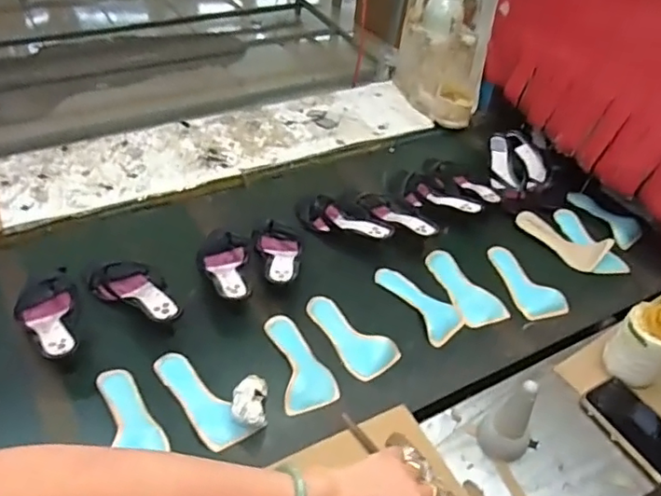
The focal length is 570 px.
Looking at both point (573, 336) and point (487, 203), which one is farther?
point (487, 203)

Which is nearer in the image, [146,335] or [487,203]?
[146,335]

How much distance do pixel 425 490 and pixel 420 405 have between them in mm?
376

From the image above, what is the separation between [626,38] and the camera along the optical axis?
1067 millimetres

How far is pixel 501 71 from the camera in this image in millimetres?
1321

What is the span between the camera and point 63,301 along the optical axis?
0.896 metres

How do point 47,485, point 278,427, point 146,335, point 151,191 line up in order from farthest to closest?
point 151,191
point 146,335
point 278,427
point 47,485

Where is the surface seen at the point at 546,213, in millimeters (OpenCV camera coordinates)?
(443, -65, 1174)

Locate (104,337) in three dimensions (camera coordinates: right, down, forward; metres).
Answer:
(-0.333, 0.134, 0.844)

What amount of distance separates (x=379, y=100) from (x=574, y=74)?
0.445 meters

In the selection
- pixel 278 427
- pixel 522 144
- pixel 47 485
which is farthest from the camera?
pixel 522 144

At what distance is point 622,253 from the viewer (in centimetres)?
108.5

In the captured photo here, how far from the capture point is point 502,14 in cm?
130.5

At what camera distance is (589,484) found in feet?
2.343

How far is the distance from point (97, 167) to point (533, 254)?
0.859 m

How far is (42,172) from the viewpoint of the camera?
1116mm

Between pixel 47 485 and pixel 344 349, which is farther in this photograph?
pixel 344 349

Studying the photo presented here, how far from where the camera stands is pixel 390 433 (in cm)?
73.8

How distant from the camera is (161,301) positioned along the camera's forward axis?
86.9cm

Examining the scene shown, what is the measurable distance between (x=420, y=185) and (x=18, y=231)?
29.50 inches

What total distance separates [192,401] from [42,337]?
0.227 m

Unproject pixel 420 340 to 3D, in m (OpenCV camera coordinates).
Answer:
(0.144, 0.149, 0.894)

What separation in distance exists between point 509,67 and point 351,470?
1.103m
